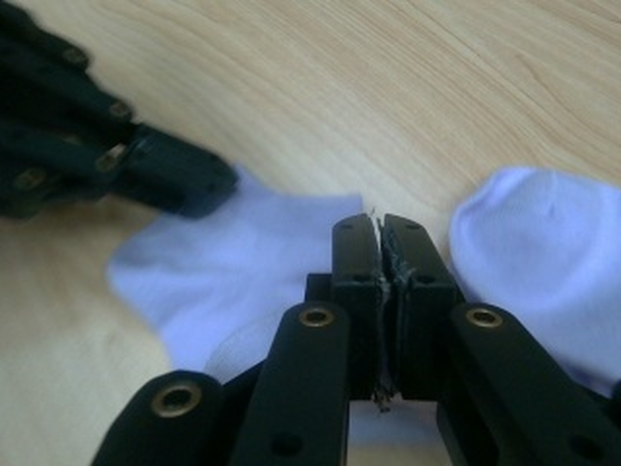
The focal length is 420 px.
Of the sock at <592, 263> and pixel <251, 162>, the one nearer the lens is the sock at <592, 263>.
distance from the sock at <592, 263> to pixel <282, 98> is roughly 15 centimetres
The 3D distance between pixel <251, 162> and pixel <604, 309> comes to 15 centimetres.
The image puts pixel <82, 418> at a depth of 15 centimetres.
By my estimate, pixel <284, 51> is 22 centimetres from the camera.
The scene depth at pixel <222, 164> is 17 centimetres.
Straight-line distance, pixel <222, 164> to pixel <32, 150>: 6 centimetres.
